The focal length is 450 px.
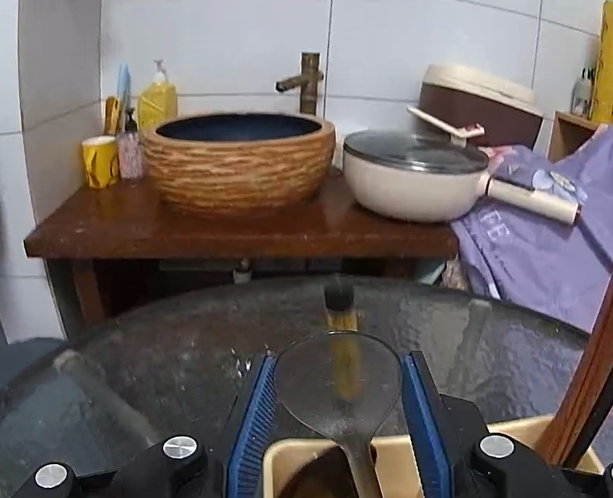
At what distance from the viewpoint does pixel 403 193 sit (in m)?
0.738

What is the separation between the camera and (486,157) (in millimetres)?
795

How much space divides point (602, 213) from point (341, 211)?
51.8 cm

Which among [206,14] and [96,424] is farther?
[206,14]

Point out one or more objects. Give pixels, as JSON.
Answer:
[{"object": "see-through plastic rice spoon", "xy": [341, 406]}, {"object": "round dark glass table", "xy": [125, 398]}]

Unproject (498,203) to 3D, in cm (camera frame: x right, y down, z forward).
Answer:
(35.2, -8.5, 75.9)

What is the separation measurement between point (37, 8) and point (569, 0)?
1347 mm

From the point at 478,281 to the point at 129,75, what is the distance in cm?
95.0

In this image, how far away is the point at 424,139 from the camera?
0.885 metres

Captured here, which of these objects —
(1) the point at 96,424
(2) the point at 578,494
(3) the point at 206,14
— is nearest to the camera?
(2) the point at 578,494

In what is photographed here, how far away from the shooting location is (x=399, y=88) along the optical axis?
108.2cm

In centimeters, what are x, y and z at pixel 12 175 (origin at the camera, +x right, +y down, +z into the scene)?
(-56.2, -13.9, 70.0)

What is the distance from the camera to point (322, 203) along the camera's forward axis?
86.7 centimetres

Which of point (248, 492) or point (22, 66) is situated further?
point (22, 66)

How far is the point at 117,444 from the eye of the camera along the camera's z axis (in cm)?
33.4

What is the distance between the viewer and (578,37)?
102.6 cm

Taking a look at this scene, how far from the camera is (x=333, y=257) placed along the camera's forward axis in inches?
31.09

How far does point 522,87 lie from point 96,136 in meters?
1.059
